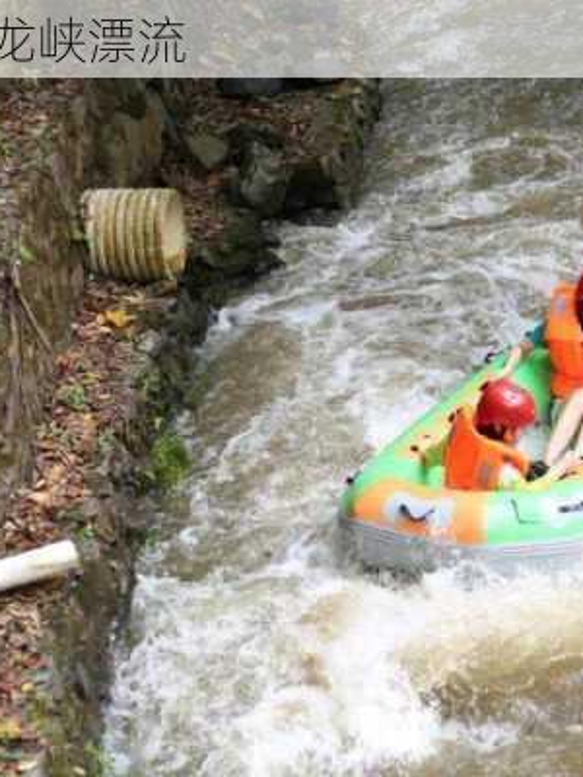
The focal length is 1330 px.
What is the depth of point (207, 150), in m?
9.81
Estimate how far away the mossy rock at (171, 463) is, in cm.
746.1
